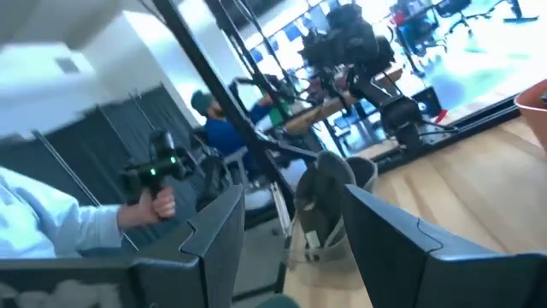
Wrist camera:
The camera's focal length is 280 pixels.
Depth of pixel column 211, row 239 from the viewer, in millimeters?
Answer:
~66 mm
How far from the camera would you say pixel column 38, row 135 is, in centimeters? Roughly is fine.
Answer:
~223 cm
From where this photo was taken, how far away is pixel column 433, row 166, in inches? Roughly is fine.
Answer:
~25 in
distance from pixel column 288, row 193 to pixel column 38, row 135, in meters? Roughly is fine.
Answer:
~2.44 m
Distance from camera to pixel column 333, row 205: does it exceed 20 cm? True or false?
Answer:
True
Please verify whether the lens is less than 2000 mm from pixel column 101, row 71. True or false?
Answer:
False
